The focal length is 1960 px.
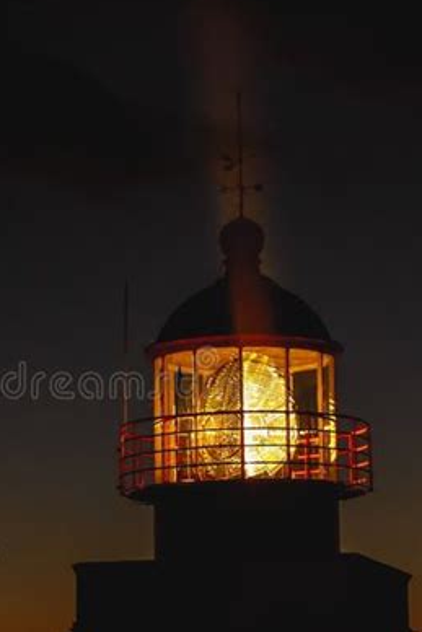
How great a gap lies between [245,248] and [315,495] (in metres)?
3.69

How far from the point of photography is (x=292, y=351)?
26.6 m

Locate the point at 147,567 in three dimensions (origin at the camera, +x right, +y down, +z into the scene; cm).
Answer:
(-86, 342, 2659)

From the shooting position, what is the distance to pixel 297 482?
25.8m

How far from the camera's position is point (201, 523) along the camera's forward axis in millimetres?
26144

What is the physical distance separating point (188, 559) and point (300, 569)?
1639 mm

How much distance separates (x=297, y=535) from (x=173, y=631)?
2112 millimetres

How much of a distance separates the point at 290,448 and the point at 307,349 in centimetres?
137

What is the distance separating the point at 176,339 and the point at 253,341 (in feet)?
3.70

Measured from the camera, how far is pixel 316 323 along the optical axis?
26.9 metres

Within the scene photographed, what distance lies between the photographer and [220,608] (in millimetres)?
25856

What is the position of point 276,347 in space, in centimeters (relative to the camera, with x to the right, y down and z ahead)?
(87, 43, 2626)

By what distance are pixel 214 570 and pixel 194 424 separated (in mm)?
1966

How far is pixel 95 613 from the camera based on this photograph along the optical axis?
26763 millimetres

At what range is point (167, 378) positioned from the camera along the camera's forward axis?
88.8ft

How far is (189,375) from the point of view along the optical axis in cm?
2696

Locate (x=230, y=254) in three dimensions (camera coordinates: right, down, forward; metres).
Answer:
(0.27, -0.85, 27.39)

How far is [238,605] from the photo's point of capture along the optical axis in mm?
25740
